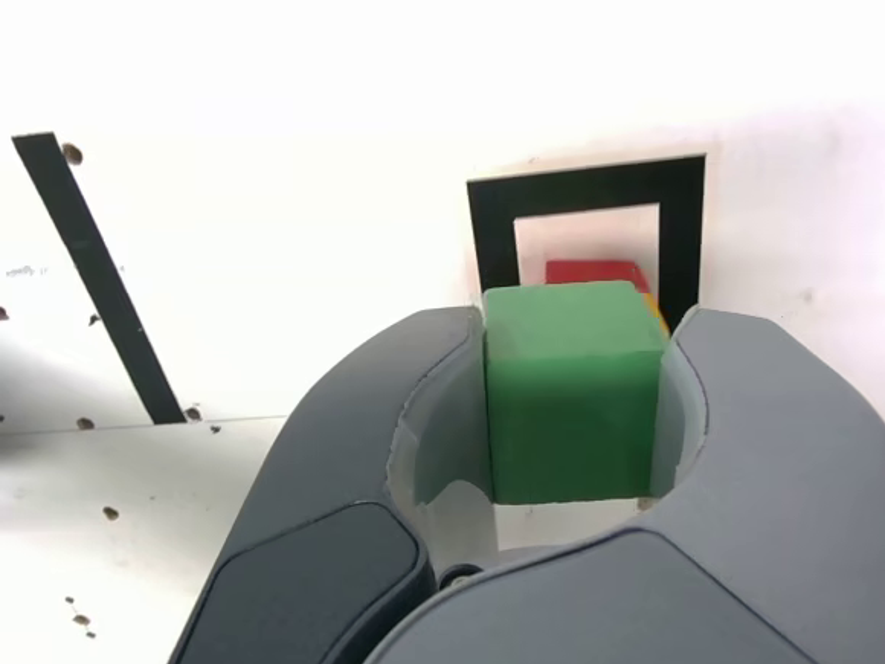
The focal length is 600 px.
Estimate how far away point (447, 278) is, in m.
0.27
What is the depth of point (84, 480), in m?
0.35
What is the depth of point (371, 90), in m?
0.23
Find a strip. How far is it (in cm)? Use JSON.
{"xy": [99, 277], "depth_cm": 28.2}
